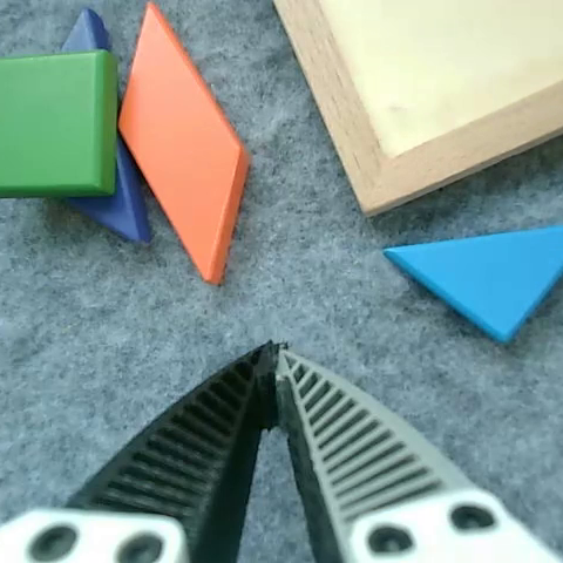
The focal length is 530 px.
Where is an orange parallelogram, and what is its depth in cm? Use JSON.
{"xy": [182, 141], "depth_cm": 12.9}
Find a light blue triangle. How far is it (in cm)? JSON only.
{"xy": [499, 273], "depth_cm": 11.2}
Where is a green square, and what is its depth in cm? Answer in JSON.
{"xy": [48, 123], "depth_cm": 12.7}
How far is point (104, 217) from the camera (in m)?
0.134
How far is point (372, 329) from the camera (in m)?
0.125
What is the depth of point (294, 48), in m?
0.128
